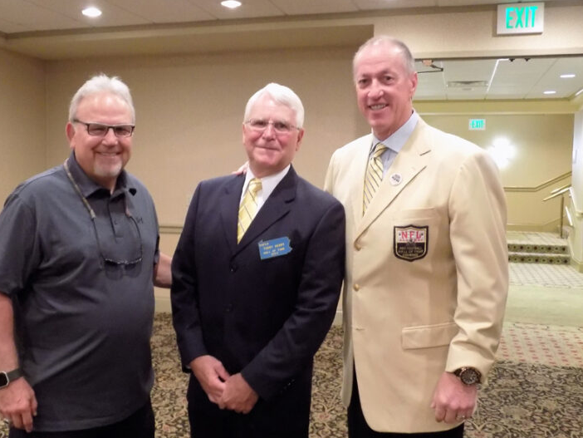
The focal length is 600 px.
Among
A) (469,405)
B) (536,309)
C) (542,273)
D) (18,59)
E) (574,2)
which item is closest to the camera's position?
(469,405)

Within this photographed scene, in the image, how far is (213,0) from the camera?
14.6 feet

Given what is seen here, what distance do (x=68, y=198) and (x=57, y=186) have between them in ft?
0.15

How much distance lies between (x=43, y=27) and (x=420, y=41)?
10.7 ft

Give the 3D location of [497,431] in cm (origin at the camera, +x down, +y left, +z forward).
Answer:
(123, -118, 353)

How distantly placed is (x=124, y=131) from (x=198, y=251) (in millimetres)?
413

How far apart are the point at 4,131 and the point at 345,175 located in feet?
16.7

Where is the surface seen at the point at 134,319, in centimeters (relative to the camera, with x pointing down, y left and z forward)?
(30, 46, 172)

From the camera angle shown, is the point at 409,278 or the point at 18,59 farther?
the point at 18,59

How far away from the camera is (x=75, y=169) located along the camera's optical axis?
1.70m

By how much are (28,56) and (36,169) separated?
120cm

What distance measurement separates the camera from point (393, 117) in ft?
5.56

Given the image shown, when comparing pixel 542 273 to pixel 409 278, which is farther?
pixel 542 273

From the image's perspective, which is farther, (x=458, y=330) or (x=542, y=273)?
(x=542, y=273)

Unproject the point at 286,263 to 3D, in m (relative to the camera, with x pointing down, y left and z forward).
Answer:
(0.12, 0.02, 1.66)

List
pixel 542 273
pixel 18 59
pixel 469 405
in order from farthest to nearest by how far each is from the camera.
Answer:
1. pixel 542 273
2. pixel 18 59
3. pixel 469 405

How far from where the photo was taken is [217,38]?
17.7 feet

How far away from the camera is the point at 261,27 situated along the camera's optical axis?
16.6 feet

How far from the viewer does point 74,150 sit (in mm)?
1702

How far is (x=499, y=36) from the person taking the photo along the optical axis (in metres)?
4.74

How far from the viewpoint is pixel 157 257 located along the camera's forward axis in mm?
2034

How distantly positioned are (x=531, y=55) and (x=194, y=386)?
13.2 ft

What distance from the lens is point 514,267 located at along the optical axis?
10.4 metres
